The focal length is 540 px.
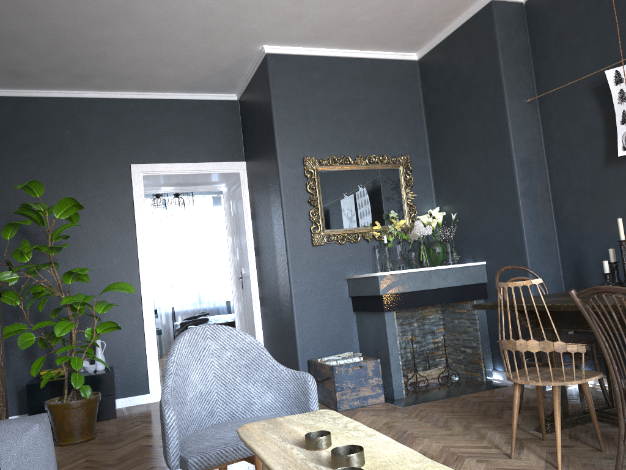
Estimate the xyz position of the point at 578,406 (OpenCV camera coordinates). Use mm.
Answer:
(1660, 1020, 3395)

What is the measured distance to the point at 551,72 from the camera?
4.05 m

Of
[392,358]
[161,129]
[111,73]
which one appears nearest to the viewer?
[392,358]

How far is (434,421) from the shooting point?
3.40 m

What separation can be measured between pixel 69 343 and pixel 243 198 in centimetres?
228

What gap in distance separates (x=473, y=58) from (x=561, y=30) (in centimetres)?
69

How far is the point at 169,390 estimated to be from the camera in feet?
6.67

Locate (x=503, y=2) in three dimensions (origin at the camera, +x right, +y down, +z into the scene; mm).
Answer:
(1470, -1858, 4185)

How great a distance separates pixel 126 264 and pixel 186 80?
1848mm

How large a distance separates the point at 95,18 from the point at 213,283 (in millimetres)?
6494

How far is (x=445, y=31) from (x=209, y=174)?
2.75 m

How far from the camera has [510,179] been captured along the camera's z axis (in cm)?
411

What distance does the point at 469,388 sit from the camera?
4.20 m

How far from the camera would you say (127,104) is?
5.33m

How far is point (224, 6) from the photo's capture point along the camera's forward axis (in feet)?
12.9

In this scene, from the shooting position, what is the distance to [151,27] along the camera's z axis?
162 inches

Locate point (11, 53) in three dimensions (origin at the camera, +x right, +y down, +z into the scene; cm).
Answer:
(-238, -150, 429)

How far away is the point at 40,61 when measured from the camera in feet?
14.7

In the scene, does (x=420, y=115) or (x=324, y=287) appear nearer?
(x=324, y=287)

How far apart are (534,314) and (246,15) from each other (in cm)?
294

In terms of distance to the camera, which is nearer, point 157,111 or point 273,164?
point 273,164

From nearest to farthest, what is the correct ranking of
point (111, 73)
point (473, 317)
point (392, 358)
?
1. point (392, 358)
2. point (473, 317)
3. point (111, 73)

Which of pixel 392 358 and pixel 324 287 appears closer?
pixel 392 358
